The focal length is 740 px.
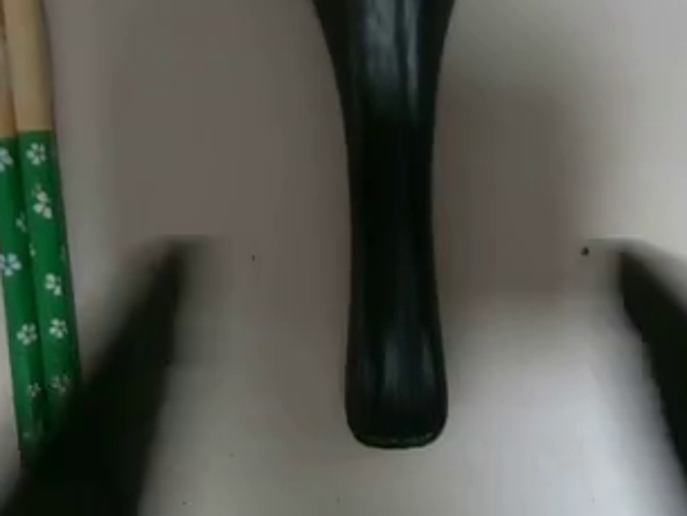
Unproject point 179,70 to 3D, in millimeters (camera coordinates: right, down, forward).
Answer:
(-37, -42, 167)

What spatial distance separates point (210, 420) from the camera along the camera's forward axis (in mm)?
177

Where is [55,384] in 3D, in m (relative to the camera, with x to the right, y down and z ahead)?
(-0.069, 0.030, 0.176)

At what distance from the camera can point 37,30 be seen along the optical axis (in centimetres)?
16.6

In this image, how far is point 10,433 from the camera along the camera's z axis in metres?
0.182

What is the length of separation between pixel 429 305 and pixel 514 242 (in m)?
0.033

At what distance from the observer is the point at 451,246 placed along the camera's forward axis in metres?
0.166

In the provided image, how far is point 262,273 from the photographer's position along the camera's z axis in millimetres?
172

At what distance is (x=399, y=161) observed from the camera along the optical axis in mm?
138

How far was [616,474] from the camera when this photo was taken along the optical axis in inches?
6.79

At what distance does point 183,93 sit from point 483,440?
0.106m

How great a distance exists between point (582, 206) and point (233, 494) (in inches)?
4.22

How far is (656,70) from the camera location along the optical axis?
0.159 m

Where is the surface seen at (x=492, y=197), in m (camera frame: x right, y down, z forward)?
(0.033, -0.013, 0.164)

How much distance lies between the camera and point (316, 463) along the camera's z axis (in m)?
0.177

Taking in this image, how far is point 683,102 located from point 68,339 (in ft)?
0.490
